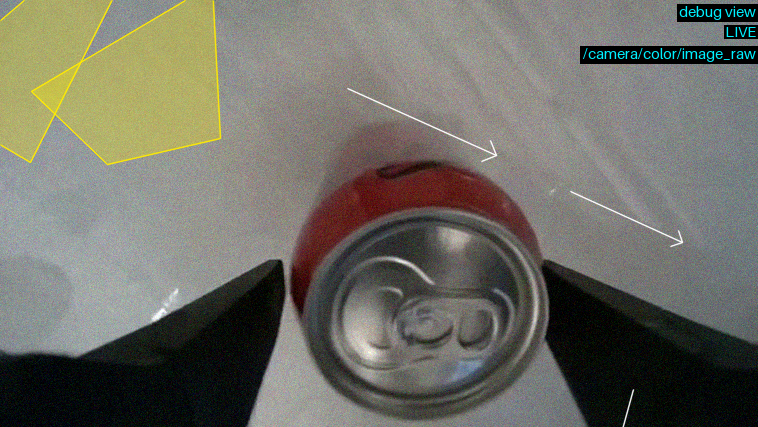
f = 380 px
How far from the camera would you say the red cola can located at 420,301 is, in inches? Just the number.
4
